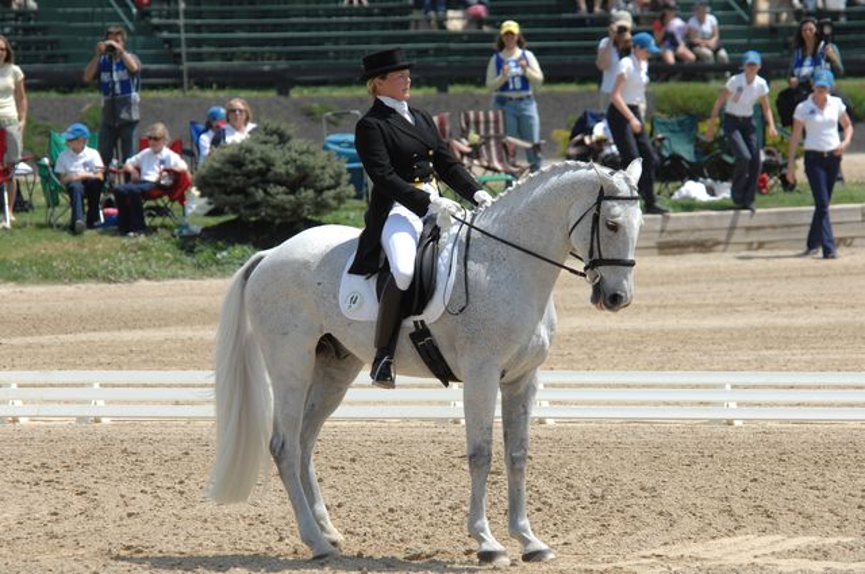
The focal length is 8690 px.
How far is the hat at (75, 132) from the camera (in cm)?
7760.0
